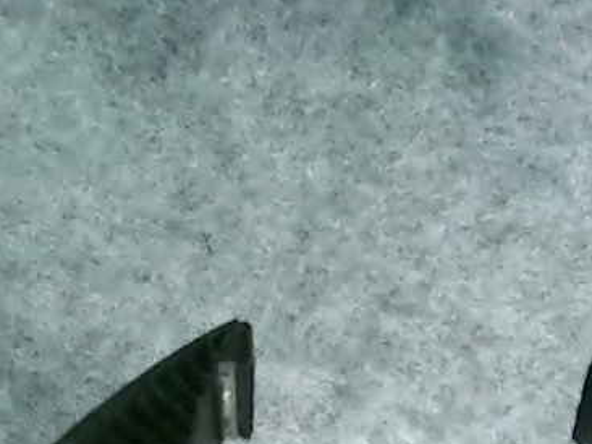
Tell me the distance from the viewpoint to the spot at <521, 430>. around 7.7 inches
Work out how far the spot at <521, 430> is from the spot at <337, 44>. around 4.4 inches
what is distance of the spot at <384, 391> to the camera around 7.5 inches
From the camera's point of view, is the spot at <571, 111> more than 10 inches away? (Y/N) N
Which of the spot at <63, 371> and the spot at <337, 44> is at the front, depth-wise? the spot at <337, 44>
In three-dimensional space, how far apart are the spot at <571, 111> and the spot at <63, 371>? around 5.5 inches
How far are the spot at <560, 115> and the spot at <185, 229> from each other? around 3.6 inches
